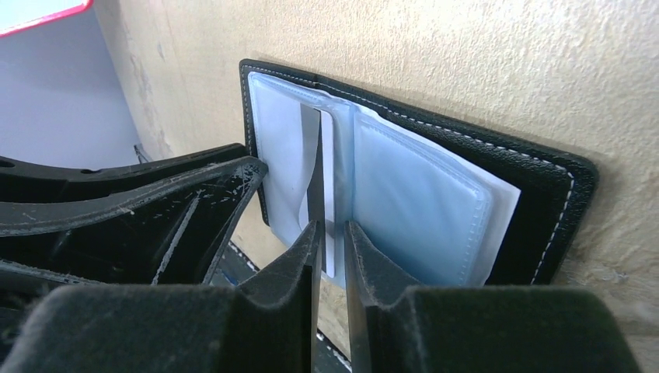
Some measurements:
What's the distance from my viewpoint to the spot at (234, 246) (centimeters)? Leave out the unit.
33.7
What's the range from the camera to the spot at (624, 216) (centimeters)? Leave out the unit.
7.1
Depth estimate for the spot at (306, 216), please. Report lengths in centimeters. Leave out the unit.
16.5
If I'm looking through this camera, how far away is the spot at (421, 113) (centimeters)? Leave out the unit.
9.9
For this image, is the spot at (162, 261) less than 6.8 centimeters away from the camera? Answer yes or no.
No
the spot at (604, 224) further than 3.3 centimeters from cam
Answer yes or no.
Yes
